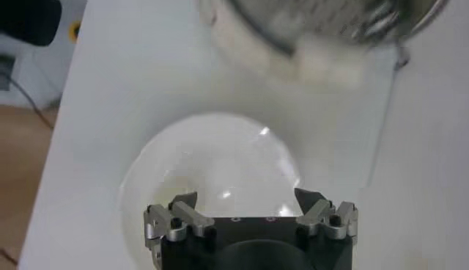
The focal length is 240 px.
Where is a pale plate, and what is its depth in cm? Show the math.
Location: (212, 169)
Edge pixels: (120, 191), (291, 156)
Size in pixels = sqrt((291 - 120)^2 + (191 - 156)^2) = 175 px
Real size ≈ 28.8 cm
Distance = focal length * real size / size in pixels = 240 * 28.8 / 175 = 39.5 cm
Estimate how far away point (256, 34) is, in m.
0.277
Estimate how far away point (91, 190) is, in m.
0.372
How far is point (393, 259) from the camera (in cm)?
54.2
